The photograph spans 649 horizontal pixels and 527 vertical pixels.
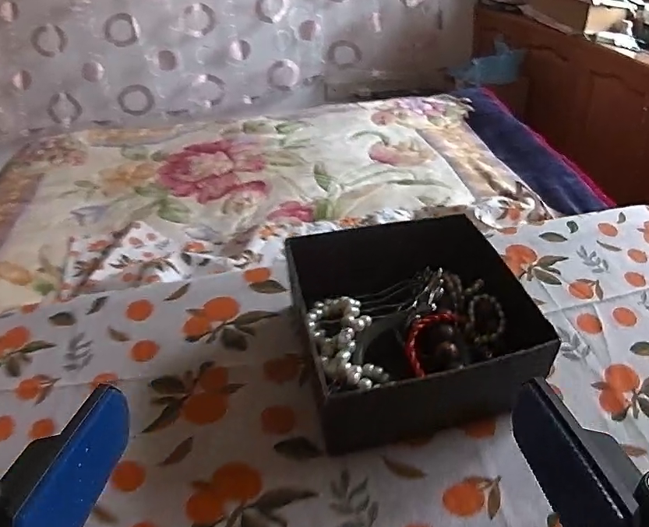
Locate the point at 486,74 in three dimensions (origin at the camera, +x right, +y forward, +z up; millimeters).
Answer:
(648, 1729, 751)

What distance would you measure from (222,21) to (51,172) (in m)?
1.097

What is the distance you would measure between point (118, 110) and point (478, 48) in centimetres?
169.8

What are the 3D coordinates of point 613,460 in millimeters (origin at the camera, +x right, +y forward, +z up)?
(53, 71, -37)

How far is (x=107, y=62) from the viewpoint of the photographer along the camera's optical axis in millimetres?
1754

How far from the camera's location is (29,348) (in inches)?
12.14

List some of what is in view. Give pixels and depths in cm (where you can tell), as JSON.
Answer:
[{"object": "black open box", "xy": [479, 399], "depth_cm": 23.7}, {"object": "red bracelet", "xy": [428, 333]}, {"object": "white pearl string", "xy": [343, 337]}, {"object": "floral quilt", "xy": [261, 172], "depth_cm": 108.9}]

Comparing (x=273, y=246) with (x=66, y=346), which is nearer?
(x=66, y=346)

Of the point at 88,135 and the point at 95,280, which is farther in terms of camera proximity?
the point at 88,135

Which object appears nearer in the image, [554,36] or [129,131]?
[129,131]

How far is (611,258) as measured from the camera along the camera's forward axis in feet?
1.194

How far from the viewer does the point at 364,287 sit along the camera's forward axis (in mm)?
328

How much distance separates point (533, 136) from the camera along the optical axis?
1.190 meters

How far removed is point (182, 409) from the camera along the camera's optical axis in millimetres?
270

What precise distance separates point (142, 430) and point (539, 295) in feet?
0.952

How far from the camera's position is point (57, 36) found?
161.8 centimetres

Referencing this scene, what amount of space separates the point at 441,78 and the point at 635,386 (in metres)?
2.108

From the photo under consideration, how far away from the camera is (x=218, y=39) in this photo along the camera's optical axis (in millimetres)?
1836
